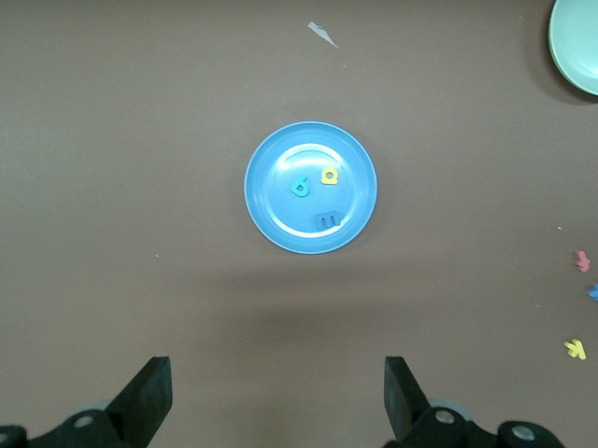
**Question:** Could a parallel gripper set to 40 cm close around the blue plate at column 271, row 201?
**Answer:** yes

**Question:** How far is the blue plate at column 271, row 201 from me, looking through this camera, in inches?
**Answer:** 22.2 in

